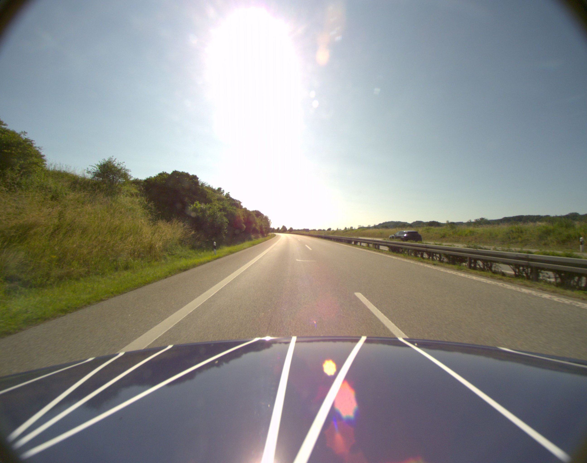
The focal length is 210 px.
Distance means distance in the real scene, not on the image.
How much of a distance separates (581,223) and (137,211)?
39.4 m

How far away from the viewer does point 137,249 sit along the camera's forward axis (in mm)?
11895

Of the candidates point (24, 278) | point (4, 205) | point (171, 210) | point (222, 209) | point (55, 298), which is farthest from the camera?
point (222, 209)

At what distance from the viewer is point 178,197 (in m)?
24.5

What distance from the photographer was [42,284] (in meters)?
6.93

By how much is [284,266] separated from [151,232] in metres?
11.4

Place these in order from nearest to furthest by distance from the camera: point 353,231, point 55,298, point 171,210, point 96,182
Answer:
point 55,298 → point 96,182 → point 171,210 → point 353,231

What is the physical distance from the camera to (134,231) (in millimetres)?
13527

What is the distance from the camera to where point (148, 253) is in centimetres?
1283

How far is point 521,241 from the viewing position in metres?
21.0

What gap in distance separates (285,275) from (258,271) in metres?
1.62

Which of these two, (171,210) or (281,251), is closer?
(281,251)

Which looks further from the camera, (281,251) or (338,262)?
(281,251)

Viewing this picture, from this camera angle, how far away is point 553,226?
19.6 meters

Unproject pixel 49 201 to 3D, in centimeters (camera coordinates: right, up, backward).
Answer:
(-1305, 171, -1095)

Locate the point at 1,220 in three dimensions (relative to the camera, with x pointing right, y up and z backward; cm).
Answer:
(-1089, 50, -767)

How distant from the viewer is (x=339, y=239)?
29.7 meters

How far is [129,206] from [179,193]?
8713 millimetres

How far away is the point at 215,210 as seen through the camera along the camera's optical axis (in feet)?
77.0

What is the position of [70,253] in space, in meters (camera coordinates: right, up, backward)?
(-9.32, -0.83, -8.56)

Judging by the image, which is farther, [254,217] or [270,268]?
[254,217]

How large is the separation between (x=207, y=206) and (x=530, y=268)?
23.9 meters

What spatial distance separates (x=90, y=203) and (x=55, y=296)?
9373 millimetres
